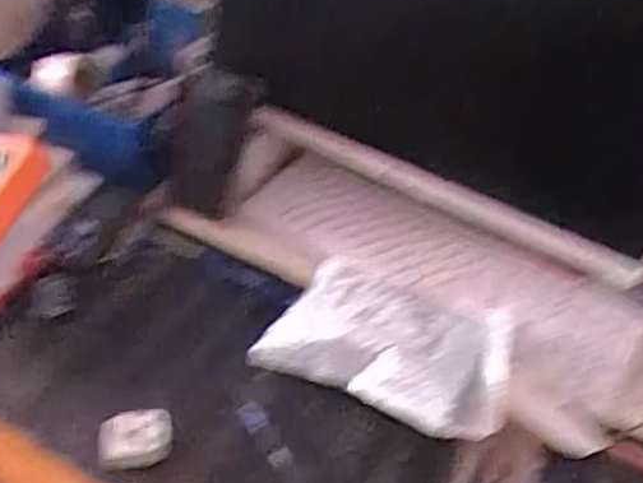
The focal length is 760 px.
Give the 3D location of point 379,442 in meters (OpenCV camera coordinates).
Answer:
(0.050, 0.173, 0.652)

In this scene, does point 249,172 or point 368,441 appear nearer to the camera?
point 368,441

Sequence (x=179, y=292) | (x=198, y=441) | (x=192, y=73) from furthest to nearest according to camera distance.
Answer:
1. (x=192, y=73)
2. (x=179, y=292)
3. (x=198, y=441)

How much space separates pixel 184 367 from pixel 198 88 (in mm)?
362

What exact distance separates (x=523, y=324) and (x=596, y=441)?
5.19 inches

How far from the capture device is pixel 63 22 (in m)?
0.872

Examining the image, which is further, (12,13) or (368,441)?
(12,13)

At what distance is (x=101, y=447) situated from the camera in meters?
0.629

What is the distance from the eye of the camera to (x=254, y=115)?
2.796 feet

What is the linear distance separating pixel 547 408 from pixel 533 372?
0.039 metres

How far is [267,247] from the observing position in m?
0.838

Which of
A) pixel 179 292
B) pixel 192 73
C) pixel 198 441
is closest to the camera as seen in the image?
pixel 198 441

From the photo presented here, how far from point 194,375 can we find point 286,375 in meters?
0.087

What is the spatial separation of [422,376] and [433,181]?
0.243 metres

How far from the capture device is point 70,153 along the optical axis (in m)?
0.868

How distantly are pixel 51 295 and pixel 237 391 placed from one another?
223 mm

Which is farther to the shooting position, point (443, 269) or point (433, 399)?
point (443, 269)

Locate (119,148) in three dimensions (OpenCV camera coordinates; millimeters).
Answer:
(-233, -107, 870)

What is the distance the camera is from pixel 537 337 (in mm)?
750

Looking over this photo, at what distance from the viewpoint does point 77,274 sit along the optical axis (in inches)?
30.80

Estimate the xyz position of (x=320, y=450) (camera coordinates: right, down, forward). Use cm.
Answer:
(-0.1, 17.8, 64.6)

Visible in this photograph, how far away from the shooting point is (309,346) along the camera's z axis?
27.79 inches

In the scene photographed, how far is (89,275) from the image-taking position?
2.581 feet
